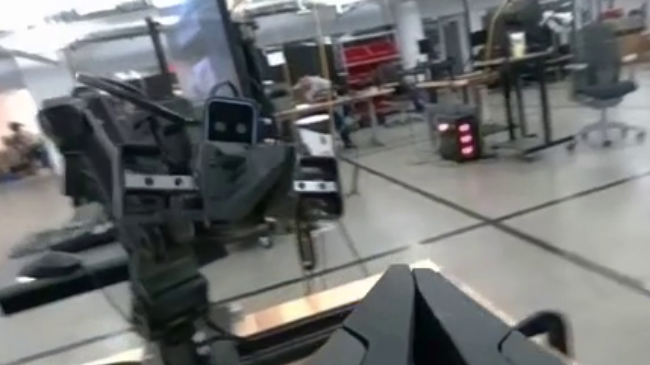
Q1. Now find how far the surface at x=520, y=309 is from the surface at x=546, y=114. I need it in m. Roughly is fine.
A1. 3.1

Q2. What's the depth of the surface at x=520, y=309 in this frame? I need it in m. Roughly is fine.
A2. 2.2

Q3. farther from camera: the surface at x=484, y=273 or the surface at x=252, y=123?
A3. surface at x=484, y=273

